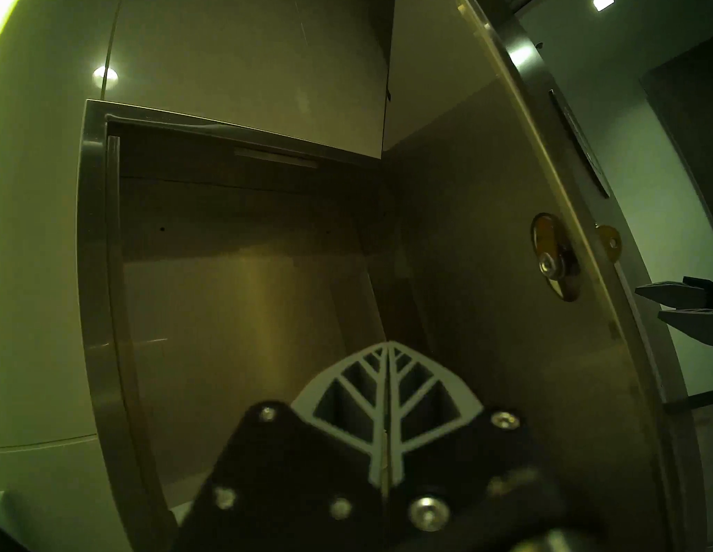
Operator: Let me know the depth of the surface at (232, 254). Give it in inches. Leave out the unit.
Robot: 17.4
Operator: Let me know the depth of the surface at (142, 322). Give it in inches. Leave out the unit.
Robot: 13.9
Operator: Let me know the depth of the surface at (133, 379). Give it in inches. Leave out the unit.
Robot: 10.0
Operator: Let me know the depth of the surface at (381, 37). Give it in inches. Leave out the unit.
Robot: 28.6
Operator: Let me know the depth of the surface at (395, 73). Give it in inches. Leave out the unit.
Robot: 12.2
